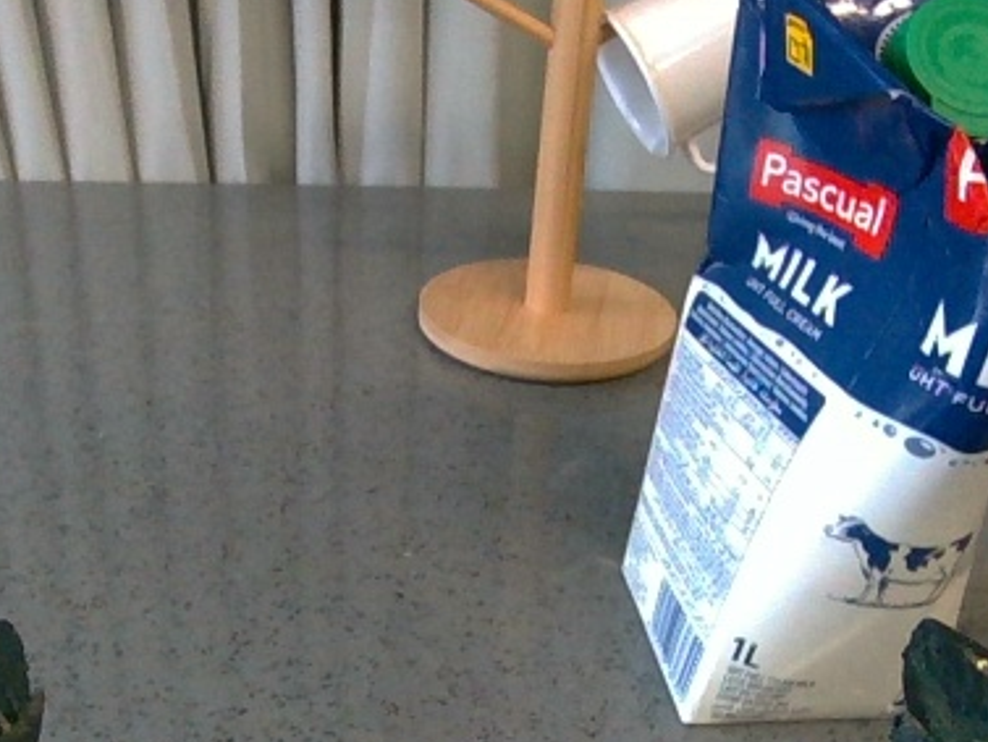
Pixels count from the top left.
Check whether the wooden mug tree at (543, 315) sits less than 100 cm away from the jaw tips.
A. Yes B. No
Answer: A
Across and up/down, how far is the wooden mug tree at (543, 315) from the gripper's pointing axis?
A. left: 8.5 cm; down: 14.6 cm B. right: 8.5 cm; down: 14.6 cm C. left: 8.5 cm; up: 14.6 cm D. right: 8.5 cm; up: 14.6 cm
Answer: B
